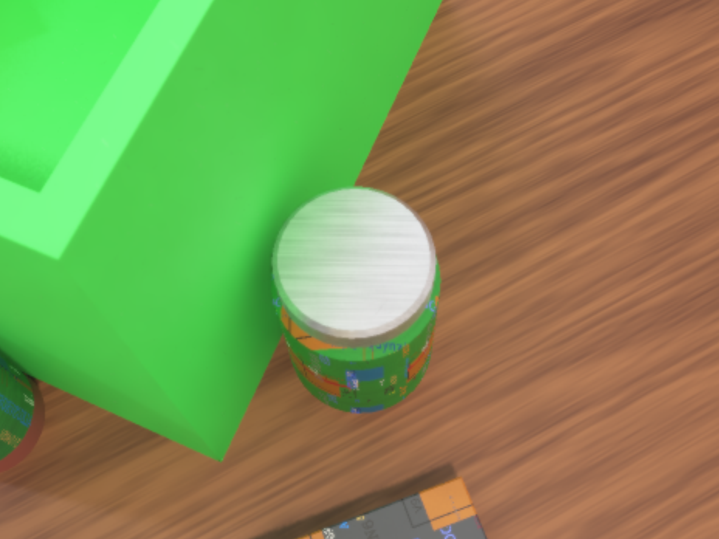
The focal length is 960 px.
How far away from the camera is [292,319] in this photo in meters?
0.332

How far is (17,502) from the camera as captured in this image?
39.8cm

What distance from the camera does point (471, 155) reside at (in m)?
0.453

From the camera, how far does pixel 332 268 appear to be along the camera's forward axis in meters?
0.325

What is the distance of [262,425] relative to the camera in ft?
1.339

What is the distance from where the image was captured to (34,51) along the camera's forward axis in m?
0.479

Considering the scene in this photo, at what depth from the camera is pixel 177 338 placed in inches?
11.43

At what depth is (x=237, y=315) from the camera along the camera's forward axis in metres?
0.344

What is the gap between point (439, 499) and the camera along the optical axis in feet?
1.204
